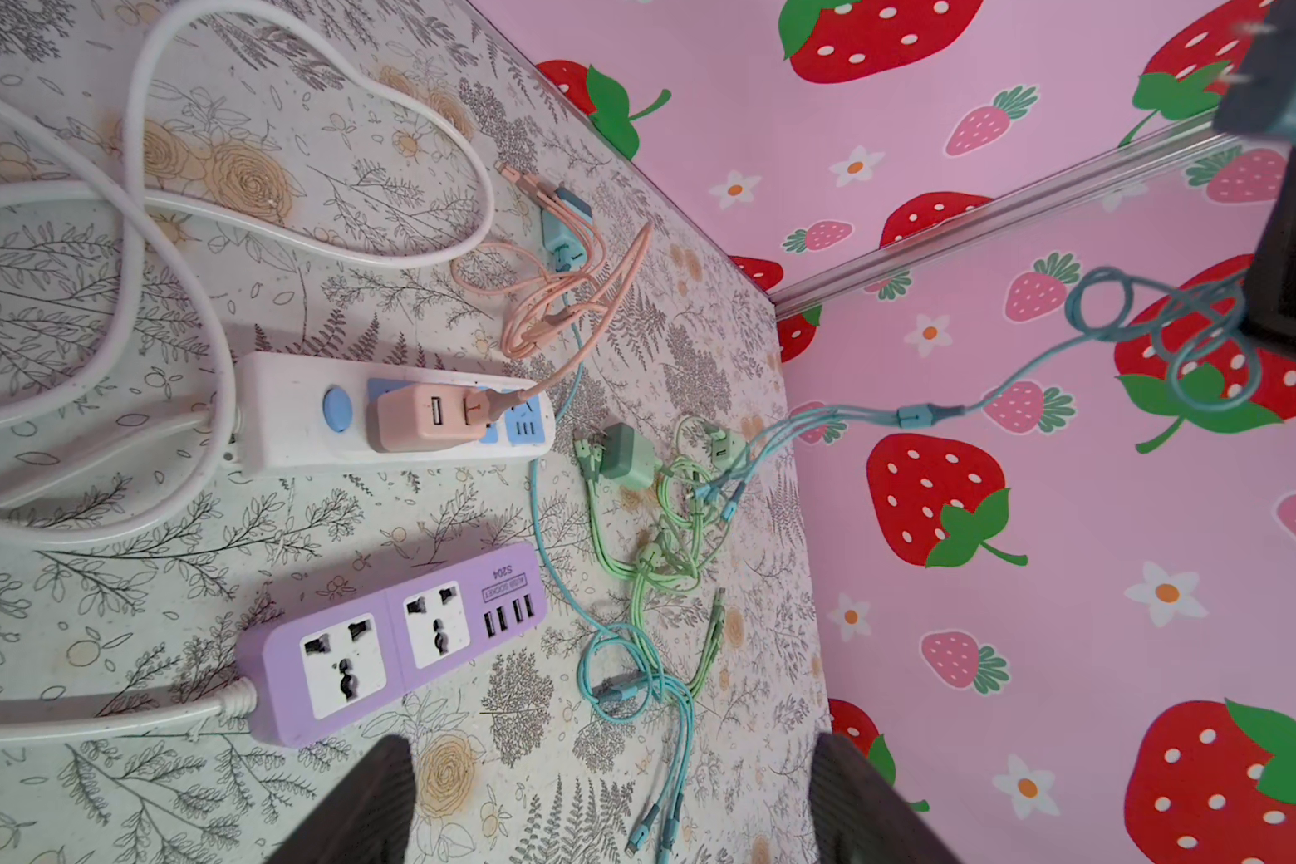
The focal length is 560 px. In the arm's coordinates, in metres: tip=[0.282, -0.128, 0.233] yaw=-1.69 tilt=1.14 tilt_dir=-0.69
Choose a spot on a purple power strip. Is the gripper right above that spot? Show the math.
Purple power strip: at (336, 660)
Where the gripper would land: (190, 733)
Gap right in the image ≈ 0.041 m
Gap up in the image ≈ 0.026 m
Image right, in the arm's axes = (cos(yaw), sin(yaw)) = (cos(-1.69), sin(-1.69)) = (-0.119, -0.993)
Image up, in the arm's axes = (-sin(yaw), cos(yaw)) = (0.993, -0.119)
Move = gap right · image right + gap up · image up = 0.041 · (-0.119, -0.993) + 0.026 · (0.993, -0.119) = (0.021, -0.044) m
Target = tip + move = (0.282, -0.128) + (0.021, -0.044) = (0.303, -0.172) m
Distance to move = √(0.021² + (-0.044)²) = 0.049 m
Lined up (within 0.02 m)? 0.049 ≥ 0.02, so no
